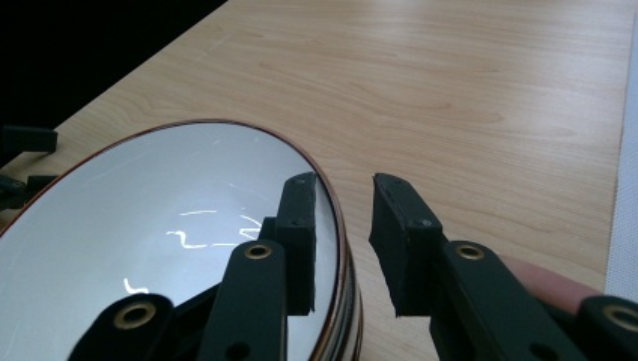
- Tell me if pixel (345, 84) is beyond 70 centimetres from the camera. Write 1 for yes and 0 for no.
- 0
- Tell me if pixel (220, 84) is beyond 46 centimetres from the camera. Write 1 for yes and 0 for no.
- 0
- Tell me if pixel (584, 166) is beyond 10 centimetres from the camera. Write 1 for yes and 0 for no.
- 1
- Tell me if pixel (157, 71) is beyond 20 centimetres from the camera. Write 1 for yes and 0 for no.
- 1
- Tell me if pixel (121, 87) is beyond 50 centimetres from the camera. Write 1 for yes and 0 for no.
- 0
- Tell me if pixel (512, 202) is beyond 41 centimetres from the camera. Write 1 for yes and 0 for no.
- 0
